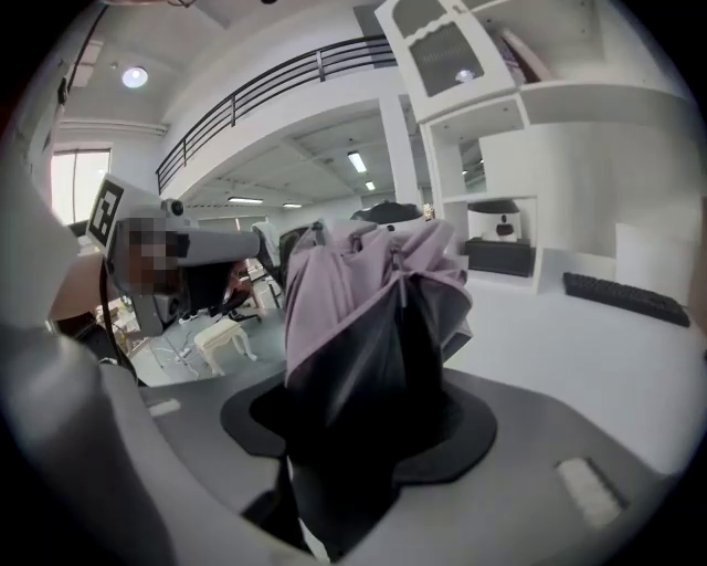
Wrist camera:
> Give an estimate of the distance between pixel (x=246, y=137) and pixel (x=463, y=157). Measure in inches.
approx 189.5 inches
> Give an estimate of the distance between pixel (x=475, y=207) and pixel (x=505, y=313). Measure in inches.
approx 36.7 inches
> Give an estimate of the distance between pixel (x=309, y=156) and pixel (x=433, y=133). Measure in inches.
approx 121.3 inches
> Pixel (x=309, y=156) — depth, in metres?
Approximately 2.623 metres.
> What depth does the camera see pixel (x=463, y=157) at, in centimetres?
Close to 337.2 centimetres.
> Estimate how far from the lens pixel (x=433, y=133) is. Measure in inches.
Somewhere near 15.1 inches.
